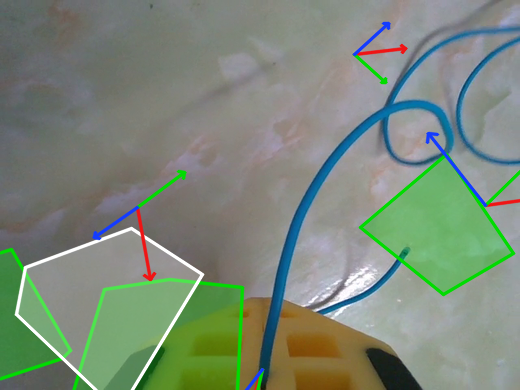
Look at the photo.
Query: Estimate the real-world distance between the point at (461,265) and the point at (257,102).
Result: 0.104 m
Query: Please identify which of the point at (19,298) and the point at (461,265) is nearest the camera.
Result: The point at (19,298)
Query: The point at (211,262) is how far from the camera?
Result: 0.105 m
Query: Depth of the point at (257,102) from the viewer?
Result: 0.111 m
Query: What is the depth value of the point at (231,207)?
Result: 0.107 m
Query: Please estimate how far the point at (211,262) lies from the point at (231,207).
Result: 0.019 m
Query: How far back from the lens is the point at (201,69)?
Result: 0.107 m
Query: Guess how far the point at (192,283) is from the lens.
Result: 0.103 m
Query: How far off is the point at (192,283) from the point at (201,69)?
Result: 0.071 m
